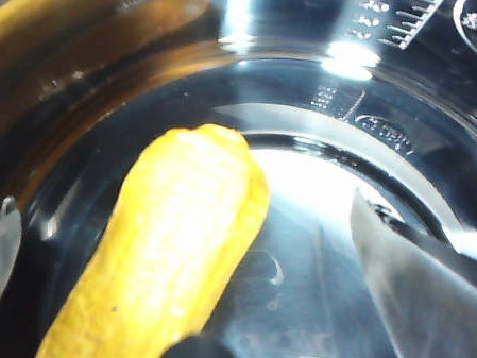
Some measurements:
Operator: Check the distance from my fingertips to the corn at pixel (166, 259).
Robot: 15 mm
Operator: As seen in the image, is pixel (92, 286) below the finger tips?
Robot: yes
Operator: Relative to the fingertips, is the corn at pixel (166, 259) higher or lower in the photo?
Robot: lower
